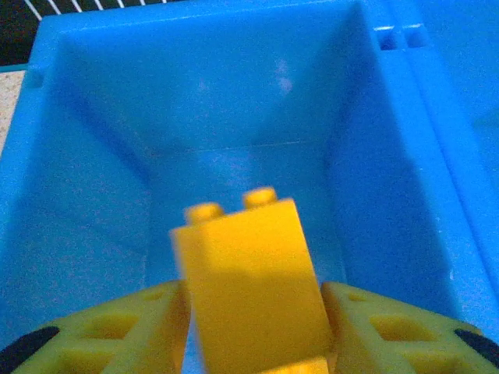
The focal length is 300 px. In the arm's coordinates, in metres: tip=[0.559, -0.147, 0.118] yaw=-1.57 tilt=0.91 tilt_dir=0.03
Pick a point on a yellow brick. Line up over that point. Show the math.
Yellow brick: pixel (248, 269)
Where the gripper would land: (253, 297)
Error right in the picture ≈ -0.001 m
Error up in the picture ≈ 0.006 m
Picture right, in the arm's axes = (cos(yaw), sin(yaw)) = (cos(-1.57), sin(-1.57)) = (0.001, -1.000)
Picture up, in the arm's axes = (-sin(yaw), cos(yaw)) = (1.000, 0.001)
Move = error right × picture right + error up × picture up = -0.001 × (0.001, -1.000) + 0.006 × (1.000, 0.001) = (0.006, 0.001) m
Target = tip + move = (0.559, -0.147) + (0.006, 0.001) = (0.565, -0.146) m
Distance to move = √(0.006² + 0.001²) = 0.006 m
Lined up before the move (within 0.02 m)? 0.006 < 0.02, so yes
